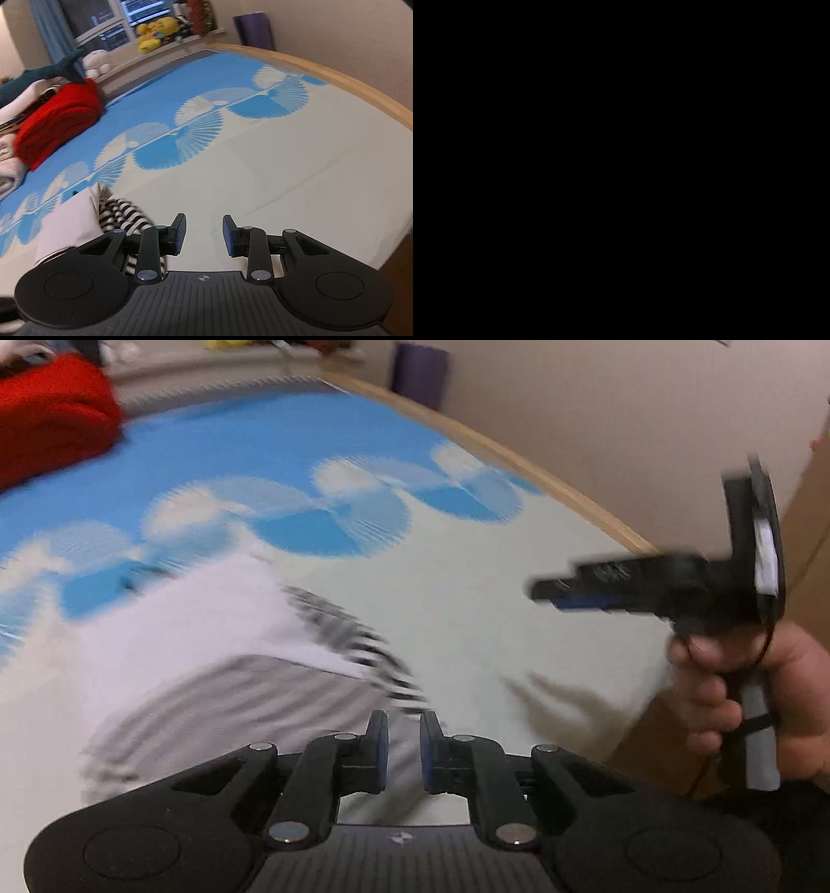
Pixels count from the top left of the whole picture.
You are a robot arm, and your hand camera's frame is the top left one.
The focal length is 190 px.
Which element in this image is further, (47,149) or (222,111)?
(47,149)

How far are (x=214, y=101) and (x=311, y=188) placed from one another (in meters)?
0.425

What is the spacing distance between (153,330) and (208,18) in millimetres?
1536

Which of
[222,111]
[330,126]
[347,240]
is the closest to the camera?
[347,240]

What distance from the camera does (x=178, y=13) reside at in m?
1.253

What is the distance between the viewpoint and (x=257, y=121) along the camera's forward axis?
1.502 feet

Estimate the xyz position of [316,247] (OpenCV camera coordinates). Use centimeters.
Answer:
(5.0, 3.3, 7.3)

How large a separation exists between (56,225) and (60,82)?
0.945m

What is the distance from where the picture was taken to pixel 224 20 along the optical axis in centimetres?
104.0

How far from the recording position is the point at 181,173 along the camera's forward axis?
1.358 feet

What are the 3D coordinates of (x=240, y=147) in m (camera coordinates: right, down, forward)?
(0.074, -0.060, 0.414)

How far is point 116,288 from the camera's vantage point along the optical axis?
0.047 meters

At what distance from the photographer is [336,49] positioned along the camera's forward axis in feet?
2.029

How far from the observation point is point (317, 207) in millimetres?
271

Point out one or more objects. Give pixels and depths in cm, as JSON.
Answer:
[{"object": "red folded blanket", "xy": [59, 121], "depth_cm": 72.0}, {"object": "sheet", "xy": [258, 168], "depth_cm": 36.1}]

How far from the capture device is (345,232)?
0.743 ft

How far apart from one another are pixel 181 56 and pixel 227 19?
1.436 ft

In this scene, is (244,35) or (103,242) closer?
(103,242)
